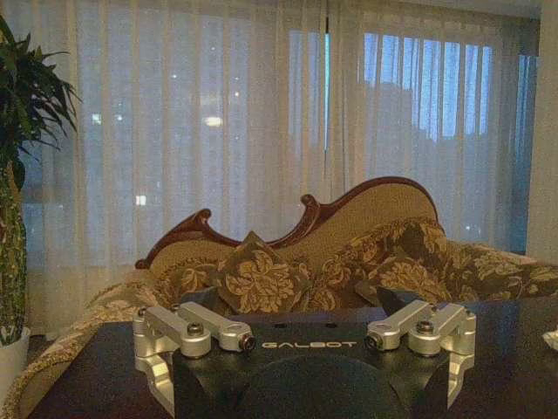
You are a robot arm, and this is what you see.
| camera range to pixel (371,204) | 1.93 m |
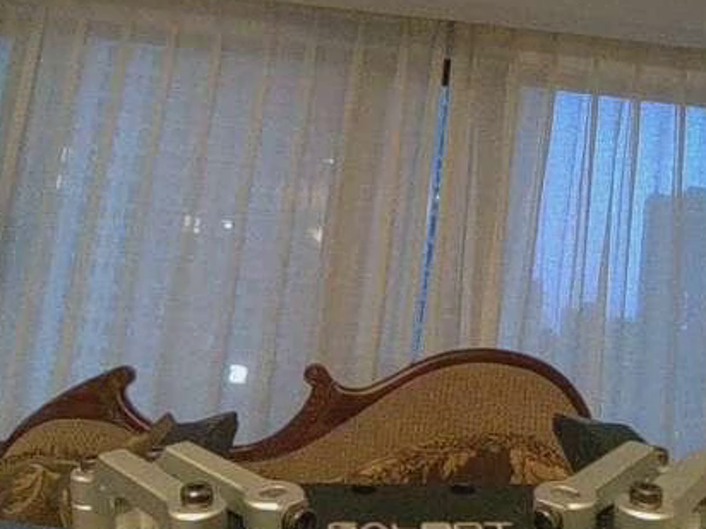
| camera range to pixel (701,288) | 2.53 m |
